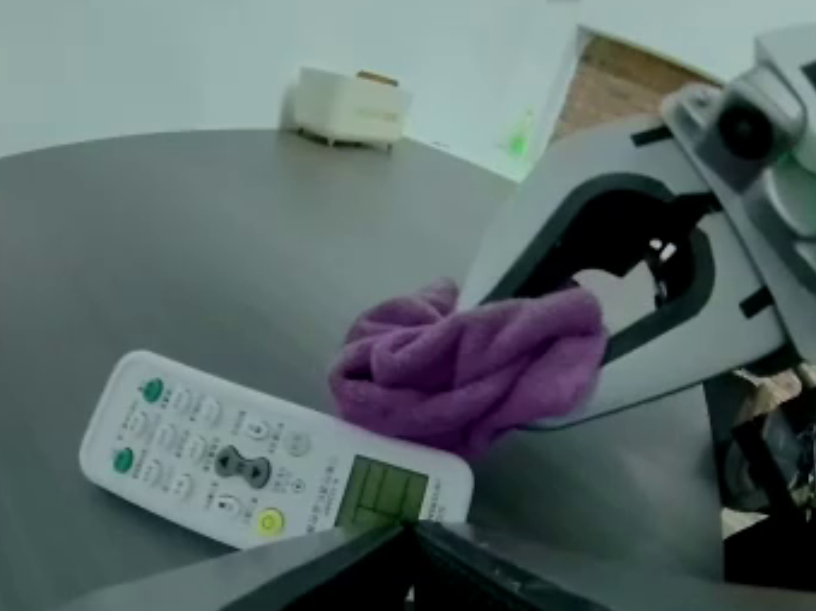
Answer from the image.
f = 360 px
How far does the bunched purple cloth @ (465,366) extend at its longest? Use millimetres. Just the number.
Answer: 83
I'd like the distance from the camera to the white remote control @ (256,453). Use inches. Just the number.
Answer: 4.2
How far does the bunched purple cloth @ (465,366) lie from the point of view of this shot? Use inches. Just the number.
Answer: 4.1
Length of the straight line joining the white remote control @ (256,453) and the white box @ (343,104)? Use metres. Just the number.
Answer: 0.659
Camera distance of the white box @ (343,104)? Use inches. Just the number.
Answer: 22.4
